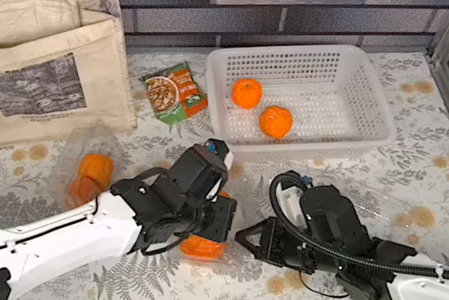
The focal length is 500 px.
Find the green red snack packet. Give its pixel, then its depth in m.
(174, 95), 1.139 m
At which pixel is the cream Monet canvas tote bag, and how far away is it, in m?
(28, 63), 0.875 m
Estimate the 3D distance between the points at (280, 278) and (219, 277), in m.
0.107
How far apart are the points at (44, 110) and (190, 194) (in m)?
0.474
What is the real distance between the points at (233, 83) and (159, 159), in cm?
24.5
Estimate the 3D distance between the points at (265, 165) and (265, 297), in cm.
26.7
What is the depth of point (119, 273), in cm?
89.3
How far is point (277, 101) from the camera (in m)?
1.143
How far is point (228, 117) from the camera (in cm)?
111.2
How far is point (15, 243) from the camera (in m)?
0.479
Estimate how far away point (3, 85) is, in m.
0.931
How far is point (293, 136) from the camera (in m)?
1.078
